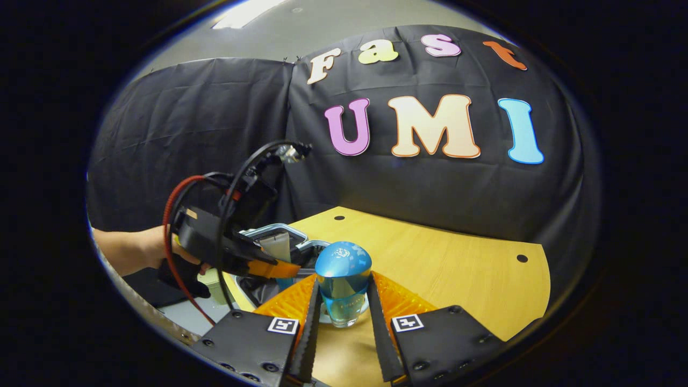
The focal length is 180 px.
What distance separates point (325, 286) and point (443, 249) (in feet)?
1.82

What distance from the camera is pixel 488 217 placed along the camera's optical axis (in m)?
0.51

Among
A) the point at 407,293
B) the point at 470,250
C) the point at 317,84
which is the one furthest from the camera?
the point at 317,84

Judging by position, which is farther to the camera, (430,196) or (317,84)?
(317,84)

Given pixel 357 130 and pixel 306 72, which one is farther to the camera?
pixel 306 72

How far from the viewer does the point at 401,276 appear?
16.32 inches

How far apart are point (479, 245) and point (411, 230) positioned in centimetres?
29.6

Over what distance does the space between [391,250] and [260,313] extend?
529 mm

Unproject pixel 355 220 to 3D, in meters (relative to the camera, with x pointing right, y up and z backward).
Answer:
(0.052, -0.116, -0.803)

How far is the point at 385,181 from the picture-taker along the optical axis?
751 mm

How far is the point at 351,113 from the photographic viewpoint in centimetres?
75.0

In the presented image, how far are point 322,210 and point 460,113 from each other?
942 millimetres

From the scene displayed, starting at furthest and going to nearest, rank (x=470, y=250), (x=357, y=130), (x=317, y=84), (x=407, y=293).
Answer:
1. (x=317, y=84)
2. (x=357, y=130)
3. (x=470, y=250)
4. (x=407, y=293)

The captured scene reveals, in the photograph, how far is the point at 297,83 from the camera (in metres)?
0.94

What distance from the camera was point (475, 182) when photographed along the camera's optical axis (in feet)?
1.70

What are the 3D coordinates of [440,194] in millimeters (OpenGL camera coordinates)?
(388, 19, -621)

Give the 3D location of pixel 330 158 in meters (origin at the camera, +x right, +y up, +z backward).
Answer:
(-0.075, 0.243, -0.897)

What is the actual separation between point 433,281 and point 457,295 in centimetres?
8.9

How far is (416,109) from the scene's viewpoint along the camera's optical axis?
58.3cm

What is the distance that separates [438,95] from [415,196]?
0.51 m

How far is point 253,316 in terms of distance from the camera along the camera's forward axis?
0.06 meters

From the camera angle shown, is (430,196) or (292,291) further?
(430,196)

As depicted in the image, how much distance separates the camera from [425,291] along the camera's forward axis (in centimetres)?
34.4
